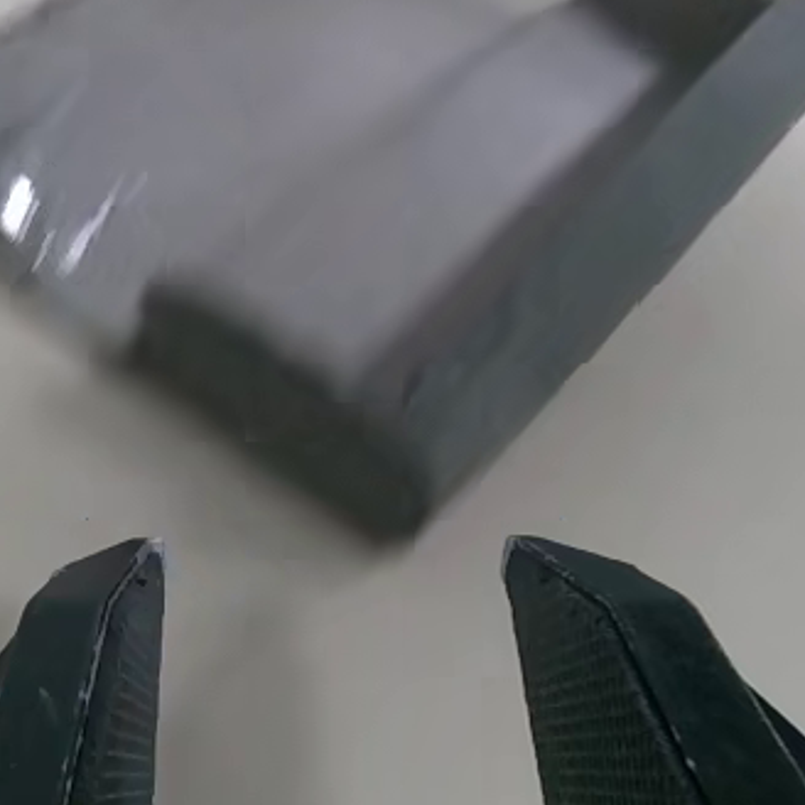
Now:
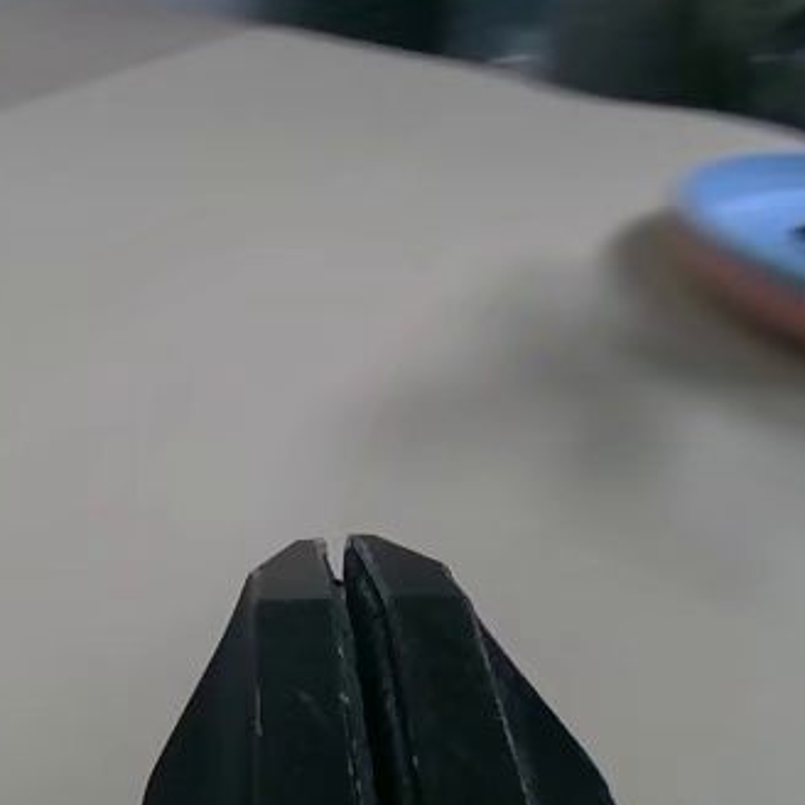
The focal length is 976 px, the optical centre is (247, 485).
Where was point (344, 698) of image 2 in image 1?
on the gripper
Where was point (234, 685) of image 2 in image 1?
on the gripper
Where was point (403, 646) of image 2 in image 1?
on the gripper
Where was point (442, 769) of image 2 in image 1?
on the gripper
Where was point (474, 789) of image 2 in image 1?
on the gripper
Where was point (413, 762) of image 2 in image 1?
on the gripper
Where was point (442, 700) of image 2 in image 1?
on the gripper
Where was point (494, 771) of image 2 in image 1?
on the gripper
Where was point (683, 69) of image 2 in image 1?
out of view
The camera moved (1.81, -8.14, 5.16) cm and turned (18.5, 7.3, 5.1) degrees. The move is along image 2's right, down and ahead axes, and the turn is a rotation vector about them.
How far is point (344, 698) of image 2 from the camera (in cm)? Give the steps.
Same point in image 1: it moves with the camera, so can't triangulate
Estimated depth ~ 6.8 cm
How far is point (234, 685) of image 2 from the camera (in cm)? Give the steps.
Same point in image 1: it moves with the camera, so can't triangulate
Estimated depth ~ 7.2 cm
